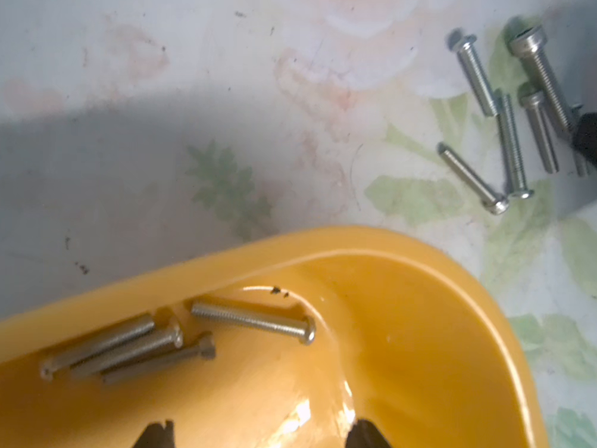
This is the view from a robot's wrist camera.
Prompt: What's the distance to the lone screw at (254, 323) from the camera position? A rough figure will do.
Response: About 0.13 m

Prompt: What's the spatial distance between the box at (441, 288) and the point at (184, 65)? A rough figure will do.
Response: About 0.10 m

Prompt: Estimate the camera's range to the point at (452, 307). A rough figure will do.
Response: About 0.10 m

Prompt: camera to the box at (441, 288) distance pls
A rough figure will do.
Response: About 0.10 m

